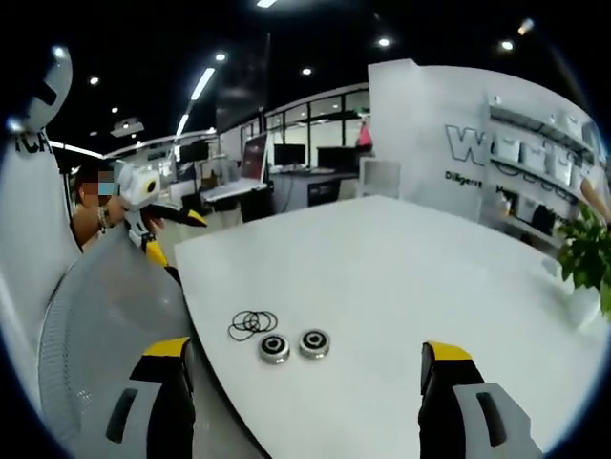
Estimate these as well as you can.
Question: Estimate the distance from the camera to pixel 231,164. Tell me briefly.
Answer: By my estimate, pixel 231,164 is 393.6 centimetres from the camera.

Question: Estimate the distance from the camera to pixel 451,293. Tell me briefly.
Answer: By my estimate, pixel 451,293 is 33.9 centimetres from the camera.

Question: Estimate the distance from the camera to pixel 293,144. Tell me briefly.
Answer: By my estimate, pixel 293,144 is 268.9 centimetres from the camera.

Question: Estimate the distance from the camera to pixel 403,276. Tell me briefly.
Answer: By my estimate, pixel 403,276 is 40.6 centimetres from the camera.

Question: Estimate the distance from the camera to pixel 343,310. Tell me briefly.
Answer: By my estimate, pixel 343,310 is 32.3 centimetres from the camera.

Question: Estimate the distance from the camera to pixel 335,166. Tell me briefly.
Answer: By my estimate, pixel 335,166 is 343.6 centimetres from the camera.

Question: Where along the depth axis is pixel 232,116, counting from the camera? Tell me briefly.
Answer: The distance between the lens and pixel 232,116 is 73.5 centimetres.

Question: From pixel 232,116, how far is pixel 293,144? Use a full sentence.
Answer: The segment joining pixel 232,116 and pixel 293,144 has a length of 214.5 centimetres.

